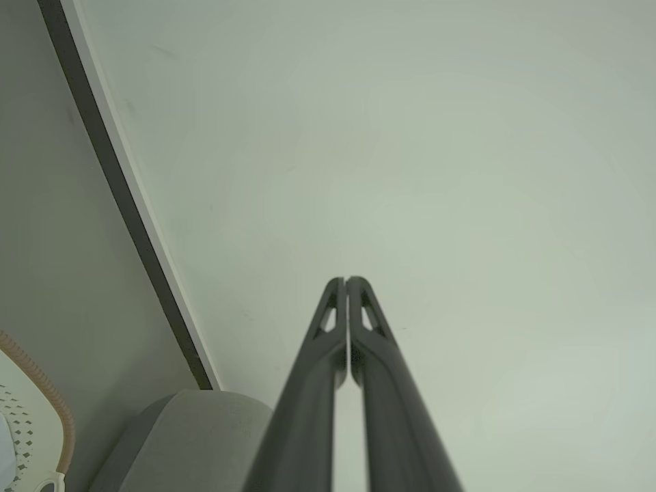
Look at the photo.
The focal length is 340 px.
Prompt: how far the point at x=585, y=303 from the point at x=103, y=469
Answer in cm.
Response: 105.8

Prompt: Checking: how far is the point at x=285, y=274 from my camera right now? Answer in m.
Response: 0.753

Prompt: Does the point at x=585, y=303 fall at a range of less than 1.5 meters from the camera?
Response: yes

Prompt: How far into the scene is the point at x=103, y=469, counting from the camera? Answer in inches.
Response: 23.8

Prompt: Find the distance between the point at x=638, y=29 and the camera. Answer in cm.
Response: 47.7

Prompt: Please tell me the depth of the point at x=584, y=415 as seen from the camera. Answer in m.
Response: 0.898

